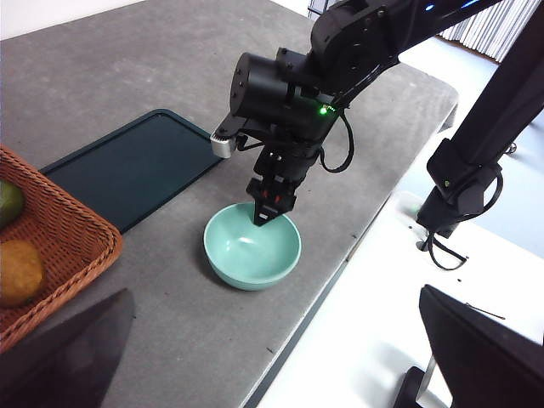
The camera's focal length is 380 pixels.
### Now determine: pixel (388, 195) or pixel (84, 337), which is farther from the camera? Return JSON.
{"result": "pixel (388, 195)"}

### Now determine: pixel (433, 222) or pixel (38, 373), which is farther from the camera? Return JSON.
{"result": "pixel (433, 222)"}

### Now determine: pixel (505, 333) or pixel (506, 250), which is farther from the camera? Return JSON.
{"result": "pixel (506, 250)"}

